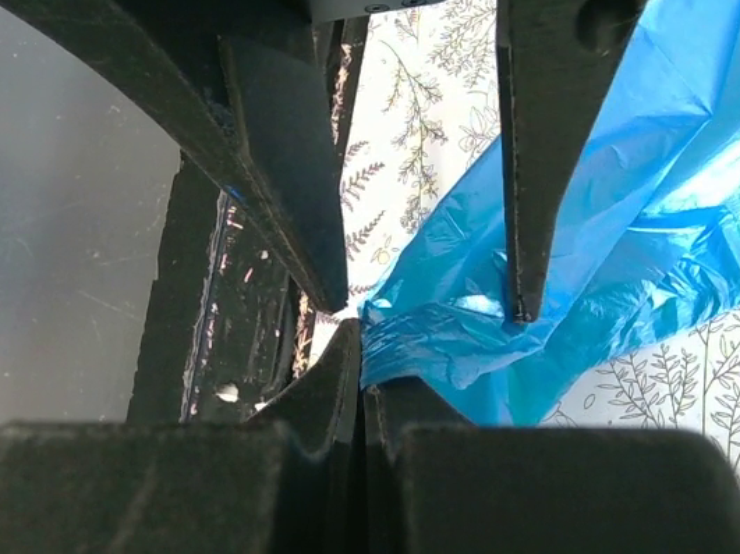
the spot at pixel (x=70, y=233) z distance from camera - 45.5 cm
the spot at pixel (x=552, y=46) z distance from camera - 7.7 cm
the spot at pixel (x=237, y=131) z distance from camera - 10.7 cm
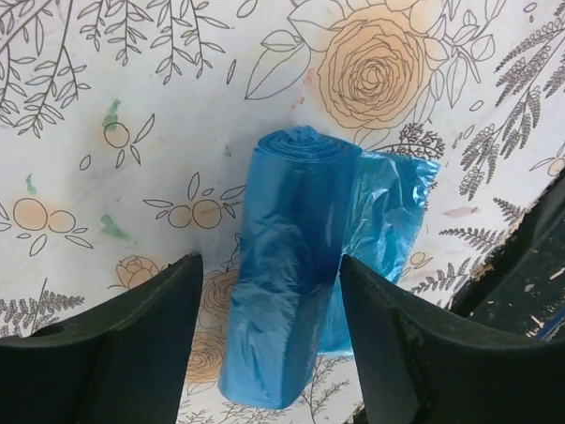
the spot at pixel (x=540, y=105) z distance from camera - 14.9 cm
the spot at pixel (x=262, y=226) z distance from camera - 12.4 cm
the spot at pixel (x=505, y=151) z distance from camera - 15.6 cm
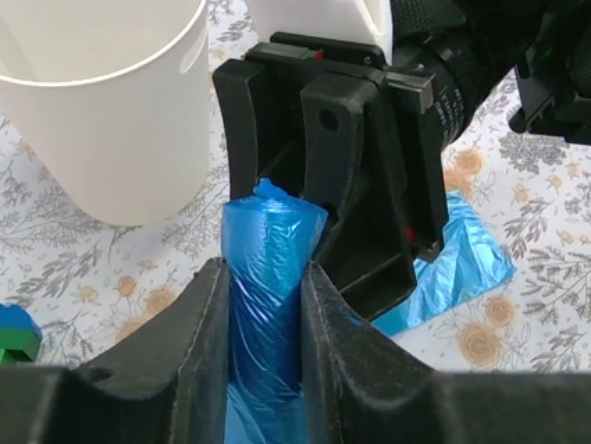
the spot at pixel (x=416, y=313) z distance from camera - 52.7 cm
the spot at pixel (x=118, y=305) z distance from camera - 52.1 cm
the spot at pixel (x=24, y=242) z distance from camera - 54.2 cm
